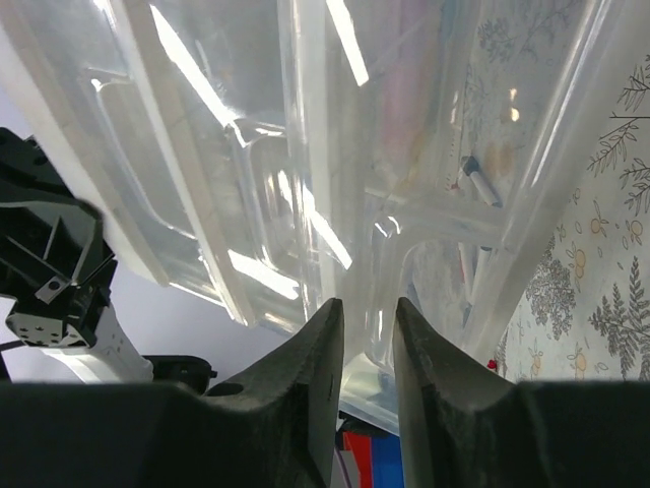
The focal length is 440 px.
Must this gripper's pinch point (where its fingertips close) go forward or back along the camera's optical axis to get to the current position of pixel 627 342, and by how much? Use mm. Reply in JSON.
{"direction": "forward", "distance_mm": 48}

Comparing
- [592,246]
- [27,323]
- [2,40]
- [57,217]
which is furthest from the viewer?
[27,323]

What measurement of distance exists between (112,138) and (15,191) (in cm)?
9.8

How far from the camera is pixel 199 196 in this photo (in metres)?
0.206

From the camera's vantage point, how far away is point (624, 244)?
19.8cm

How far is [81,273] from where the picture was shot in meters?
0.292

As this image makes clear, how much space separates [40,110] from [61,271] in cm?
12.5

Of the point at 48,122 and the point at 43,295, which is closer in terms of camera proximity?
the point at 48,122

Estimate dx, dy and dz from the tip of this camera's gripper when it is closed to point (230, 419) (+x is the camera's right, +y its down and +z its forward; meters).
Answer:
(-0.024, -0.003, -0.104)

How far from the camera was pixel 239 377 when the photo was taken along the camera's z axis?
80 millimetres

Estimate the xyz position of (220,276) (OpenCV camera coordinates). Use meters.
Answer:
(-0.053, 0.017, 0.234)

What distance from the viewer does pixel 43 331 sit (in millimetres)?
417

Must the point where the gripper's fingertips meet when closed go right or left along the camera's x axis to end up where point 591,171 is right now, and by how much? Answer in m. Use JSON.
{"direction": "right", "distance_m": 0.131}

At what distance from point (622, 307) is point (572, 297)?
0.049 m

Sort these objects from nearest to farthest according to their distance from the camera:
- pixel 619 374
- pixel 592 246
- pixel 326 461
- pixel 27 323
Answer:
1. pixel 326 461
2. pixel 619 374
3. pixel 592 246
4. pixel 27 323

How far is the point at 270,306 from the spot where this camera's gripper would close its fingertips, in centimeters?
10.9

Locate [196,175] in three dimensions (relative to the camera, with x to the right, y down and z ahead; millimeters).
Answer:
(-56, -30, 200)

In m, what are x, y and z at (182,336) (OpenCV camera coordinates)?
(-0.300, 0.195, 0.963)

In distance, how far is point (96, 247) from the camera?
27.3 cm

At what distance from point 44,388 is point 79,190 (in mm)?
236

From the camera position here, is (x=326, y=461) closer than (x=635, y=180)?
Yes

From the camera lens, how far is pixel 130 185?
0.779 ft

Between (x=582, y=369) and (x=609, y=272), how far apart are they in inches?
2.53

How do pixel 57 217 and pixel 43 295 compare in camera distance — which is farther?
pixel 43 295

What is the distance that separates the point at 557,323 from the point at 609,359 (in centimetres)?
5.9

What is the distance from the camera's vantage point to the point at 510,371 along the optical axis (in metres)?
0.353

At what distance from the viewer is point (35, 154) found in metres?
0.294
